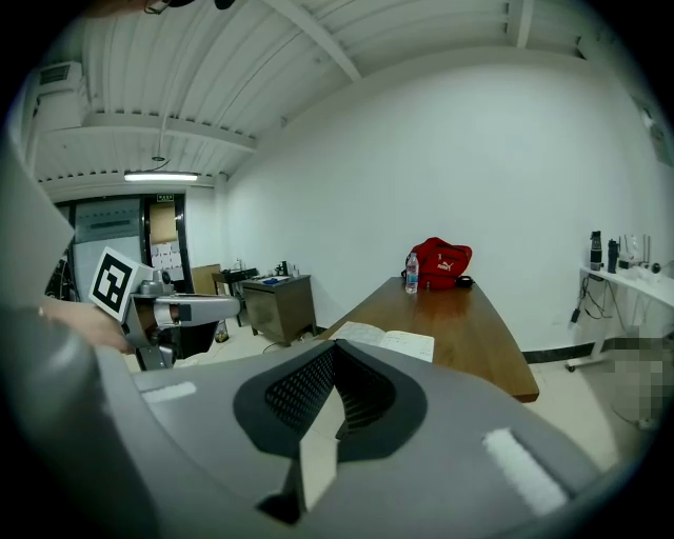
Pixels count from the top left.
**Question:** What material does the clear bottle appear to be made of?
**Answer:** Transparent plastic

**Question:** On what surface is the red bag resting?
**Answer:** A brown table

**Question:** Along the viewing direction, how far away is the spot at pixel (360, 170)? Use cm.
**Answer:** 120.5

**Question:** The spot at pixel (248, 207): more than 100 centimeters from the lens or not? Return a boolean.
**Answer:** True

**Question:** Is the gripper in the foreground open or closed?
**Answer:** The gripper appears to be closed.

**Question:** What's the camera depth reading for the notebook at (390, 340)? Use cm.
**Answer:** 42.3

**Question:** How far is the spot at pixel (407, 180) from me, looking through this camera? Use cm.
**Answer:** 102.7

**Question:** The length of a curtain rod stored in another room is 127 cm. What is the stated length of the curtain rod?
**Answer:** 127 cm

